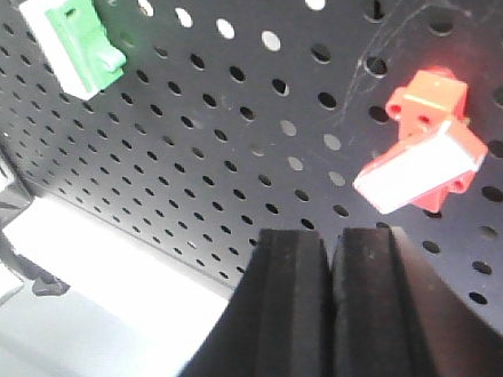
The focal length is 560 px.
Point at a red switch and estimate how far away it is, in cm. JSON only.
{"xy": [436, 160], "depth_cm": 13.0}
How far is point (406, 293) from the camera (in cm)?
9.0
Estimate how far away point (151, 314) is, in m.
0.321
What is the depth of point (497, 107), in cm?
14.2
